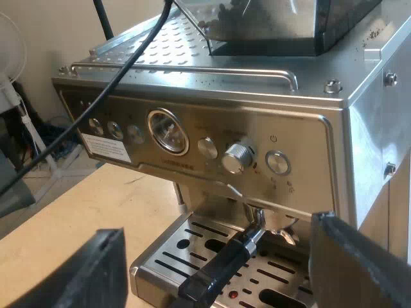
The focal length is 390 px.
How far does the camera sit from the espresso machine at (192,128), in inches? Somewhere near 12 inches.
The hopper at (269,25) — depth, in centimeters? The depth is 28 centimeters.
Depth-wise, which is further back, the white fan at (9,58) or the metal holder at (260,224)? The white fan is more distant.
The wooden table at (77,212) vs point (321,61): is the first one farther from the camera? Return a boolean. True
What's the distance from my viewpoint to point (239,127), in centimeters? About 27 centimeters from the camera.
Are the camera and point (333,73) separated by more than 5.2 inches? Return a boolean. True
